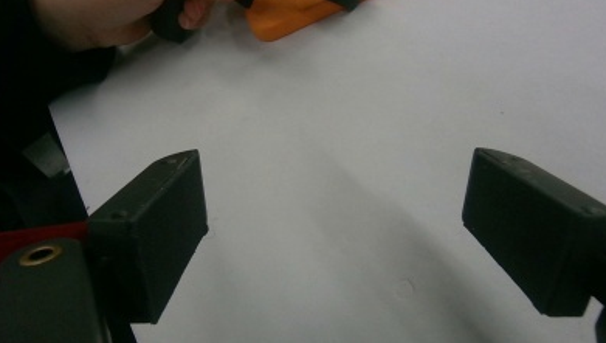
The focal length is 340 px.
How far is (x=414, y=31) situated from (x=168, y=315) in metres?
0.20

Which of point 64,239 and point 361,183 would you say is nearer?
point 64,239

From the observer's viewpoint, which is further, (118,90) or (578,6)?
(118,90)

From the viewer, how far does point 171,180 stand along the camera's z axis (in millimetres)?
82

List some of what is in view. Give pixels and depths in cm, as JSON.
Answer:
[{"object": "phone case", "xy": [293, 16], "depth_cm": 21.7}]

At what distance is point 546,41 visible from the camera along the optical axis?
0.16 metres

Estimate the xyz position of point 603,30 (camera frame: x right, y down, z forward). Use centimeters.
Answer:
(14.3, -6.7, 15.7)

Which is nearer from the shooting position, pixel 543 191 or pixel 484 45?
pixel 543 191

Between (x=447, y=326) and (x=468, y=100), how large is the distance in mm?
103

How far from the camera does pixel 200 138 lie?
0.20m

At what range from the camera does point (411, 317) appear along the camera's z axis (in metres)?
0.12

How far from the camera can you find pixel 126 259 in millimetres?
67

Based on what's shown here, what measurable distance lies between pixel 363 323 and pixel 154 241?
0.09 meters

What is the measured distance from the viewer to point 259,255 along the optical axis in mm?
151

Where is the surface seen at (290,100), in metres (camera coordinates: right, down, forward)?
(-0.007, -0.041, 0.194)

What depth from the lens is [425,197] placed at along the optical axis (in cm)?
14.2

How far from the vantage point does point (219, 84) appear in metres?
0.22

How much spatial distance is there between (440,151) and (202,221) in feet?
0.35
